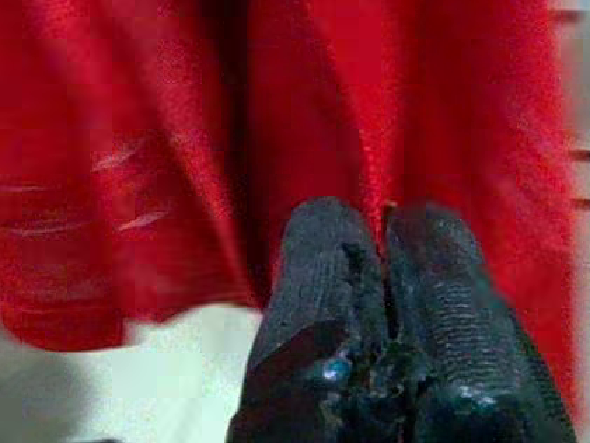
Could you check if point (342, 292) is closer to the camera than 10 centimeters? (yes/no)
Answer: yes
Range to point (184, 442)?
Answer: around 89.2 centimeters
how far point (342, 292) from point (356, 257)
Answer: around 0.7 centimeters
